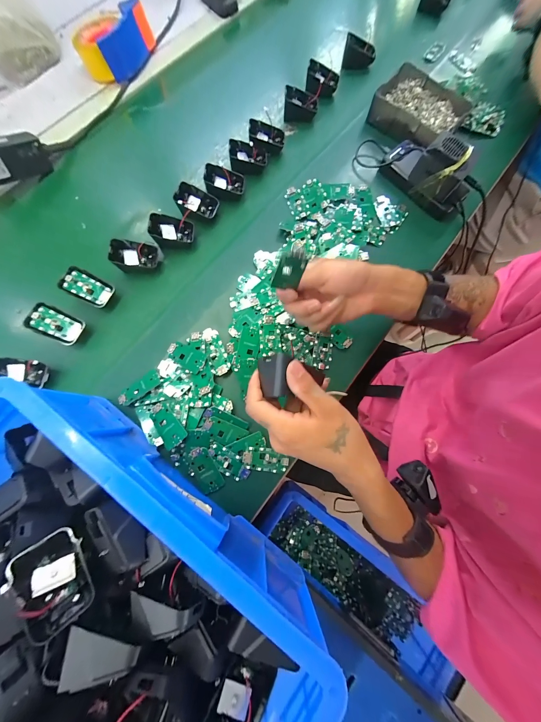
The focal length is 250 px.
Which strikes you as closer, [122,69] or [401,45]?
[122,69]

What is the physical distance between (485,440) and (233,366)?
1.053 ft

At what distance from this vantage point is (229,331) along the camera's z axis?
0.383 m

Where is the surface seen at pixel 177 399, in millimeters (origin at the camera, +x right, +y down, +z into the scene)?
(-132, 55, 354)

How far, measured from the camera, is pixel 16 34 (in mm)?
489

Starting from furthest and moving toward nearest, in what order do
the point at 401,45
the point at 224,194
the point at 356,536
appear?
1. the point at 401,45
2. the point at 356,536
3. the point at 224,194

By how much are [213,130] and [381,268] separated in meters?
0.799

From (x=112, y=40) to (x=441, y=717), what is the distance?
127.4cm

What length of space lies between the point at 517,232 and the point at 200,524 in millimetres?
933

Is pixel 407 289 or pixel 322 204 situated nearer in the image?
pixel 407 289

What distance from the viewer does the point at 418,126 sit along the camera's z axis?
0.456m

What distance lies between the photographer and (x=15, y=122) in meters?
0.529

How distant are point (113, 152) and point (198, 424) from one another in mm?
655

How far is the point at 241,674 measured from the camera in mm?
239

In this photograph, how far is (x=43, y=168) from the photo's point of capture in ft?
1.497

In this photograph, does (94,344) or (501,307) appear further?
(94,344)

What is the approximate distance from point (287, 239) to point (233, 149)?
0.194 m

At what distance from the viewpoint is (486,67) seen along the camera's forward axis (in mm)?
558

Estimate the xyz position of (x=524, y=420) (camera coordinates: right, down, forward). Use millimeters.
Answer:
(232, 54, 227)

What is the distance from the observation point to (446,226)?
458mm

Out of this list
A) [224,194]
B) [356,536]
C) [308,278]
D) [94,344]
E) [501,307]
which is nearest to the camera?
[308,278]

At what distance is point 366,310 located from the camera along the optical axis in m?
0.311

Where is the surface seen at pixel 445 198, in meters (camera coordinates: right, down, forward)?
(0.303, -0.281, 0.430)
